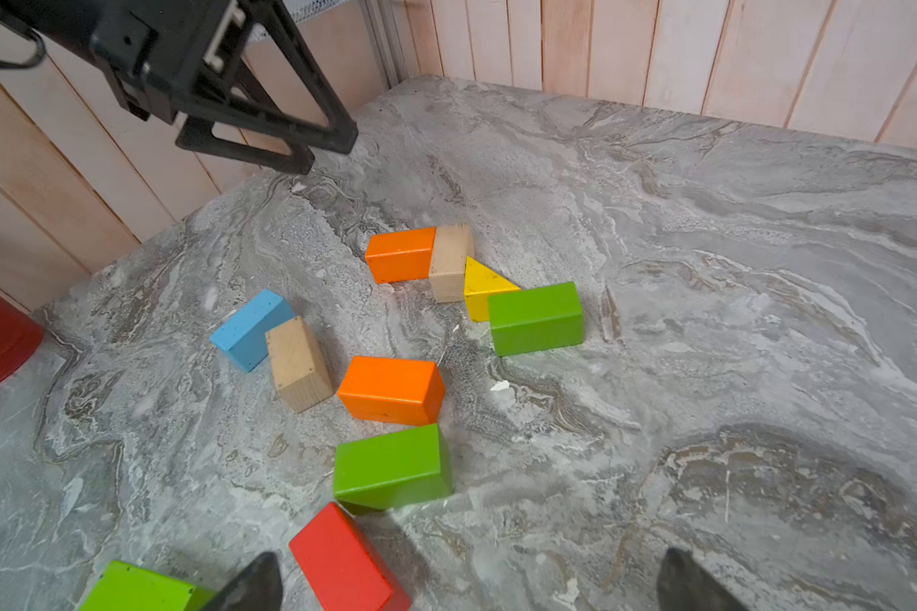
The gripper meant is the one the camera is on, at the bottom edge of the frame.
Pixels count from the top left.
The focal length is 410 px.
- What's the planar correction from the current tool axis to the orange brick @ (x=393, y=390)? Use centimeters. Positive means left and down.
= [+5.1, +4.9]
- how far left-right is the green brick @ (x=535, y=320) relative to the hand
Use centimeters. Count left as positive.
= -3.8
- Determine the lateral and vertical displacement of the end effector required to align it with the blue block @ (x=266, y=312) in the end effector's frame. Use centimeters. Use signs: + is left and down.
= [+16.4, +3.7]
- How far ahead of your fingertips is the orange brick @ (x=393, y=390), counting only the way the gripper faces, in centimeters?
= 14.9
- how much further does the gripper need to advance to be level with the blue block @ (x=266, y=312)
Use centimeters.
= 23.4
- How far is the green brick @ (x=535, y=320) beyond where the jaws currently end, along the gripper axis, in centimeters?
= 18.1
